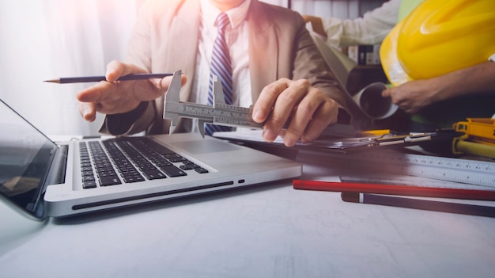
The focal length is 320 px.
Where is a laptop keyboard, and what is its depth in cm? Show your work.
Position in the image: (130, 162)
Edges: (81, 162), (207, 170)
Span in the image = sqrt((207 - 81)^2 + (170 - 162)^2) = 126 px
Real span: about 13.0 cm
Distance = focal length * real span / span in the image = 320 * 13.0 / 126 = 33.0 cm
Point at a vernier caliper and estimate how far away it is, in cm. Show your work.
Position in the image: (221, 112)
Edges: (166, 100), (354, 134)
Span in the image = sqrt((354 - 166)^2 + (134 - 100)^2) = 191 px
Real span: about 19.5 cm
Distance = focal length * real span / span in the image = 320 * 19.5 / 191 = 32.7 cm
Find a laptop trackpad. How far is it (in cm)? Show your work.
Position in the image: (205, 146)
Edges: (174, 145), (238, 147)
Span in the image = sqrt((238 - 174)^2 + (147 - 145)^2) = 64 px
Real span: about 8.4 cm
Distance = focal length * real span / span in the image = 320 * 8.4 / 64 = 42.0 cm
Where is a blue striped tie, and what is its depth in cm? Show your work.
Position in the image: (221, 71)
Edges: (217, 130), (222, 13)
Span in the image = sqrt((222 - 217)^2 + (130 - 13)^2) = 117 px
Real span: about 24.2 cm
Distance = focal length * real span / span in the image = 320 * 24.2 / 117 = 66.2 cm
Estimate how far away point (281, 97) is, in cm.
35.3
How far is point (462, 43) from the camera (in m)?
0.508
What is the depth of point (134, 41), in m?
0.672
